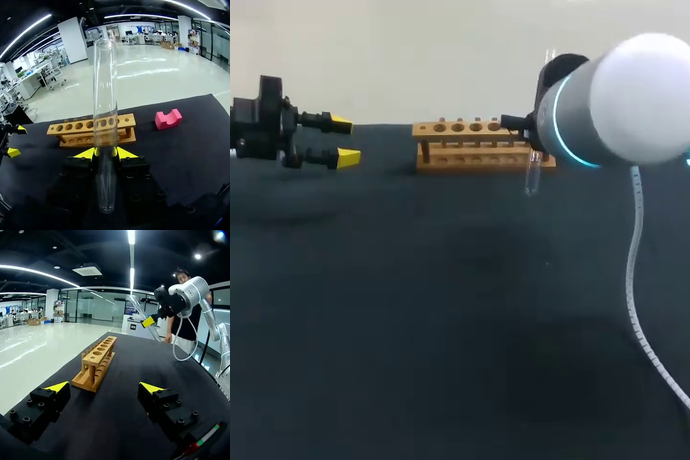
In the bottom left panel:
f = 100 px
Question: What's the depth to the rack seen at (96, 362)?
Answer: From the viewpoint of this photo, the rack seen at (96, 362) is 211 mm away.

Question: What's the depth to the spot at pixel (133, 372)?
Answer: From the viewpoint of this photo, the spot at pixel (133, 372) is 341 mm away.

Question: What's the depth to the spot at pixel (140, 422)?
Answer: From the viewpoint of this photo, the spot at pixel (140, 422) is 154 mm away.

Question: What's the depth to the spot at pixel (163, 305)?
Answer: From the viewpoint of this photo, the spot at pixel (163, 305) is 318 mm away.

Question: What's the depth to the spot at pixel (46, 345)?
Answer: From the viewpoint of this photo, the spot at pixel (46, 345) is 2538 mm away.

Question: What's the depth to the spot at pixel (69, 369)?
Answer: From the viewpoint of this photo, the spot at pixel (69, 369) is 304 mm away.

